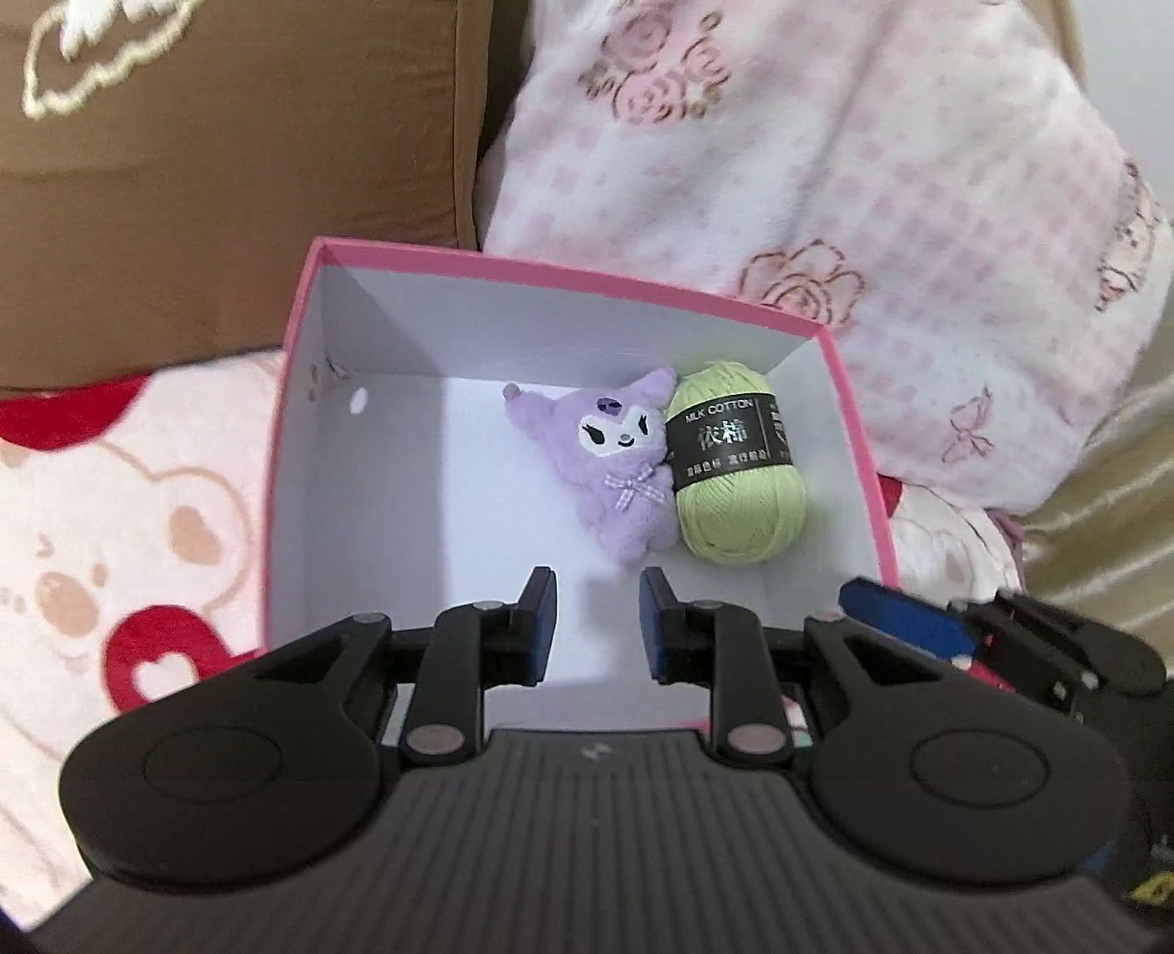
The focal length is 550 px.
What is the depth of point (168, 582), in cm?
21.7
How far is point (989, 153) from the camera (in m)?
0.235
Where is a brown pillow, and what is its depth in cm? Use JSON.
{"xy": [161, 216], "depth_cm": 18.5}
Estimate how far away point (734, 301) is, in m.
0.278
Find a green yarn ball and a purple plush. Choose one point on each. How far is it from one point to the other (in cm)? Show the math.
Green yarn ball: at (739, 518), depth ≈ 28.7 cm
Purple plush: at (601, 442), depth ≈ 30.1 cm
Difference across the image ≈ 8.5 cm
Depth difference = 30.1 - 28.7 = 1.4 cm
Straight-line distance = √(difference across the image² + depth difference²) = √(8.5² + 1.4²) = 8.6 cm
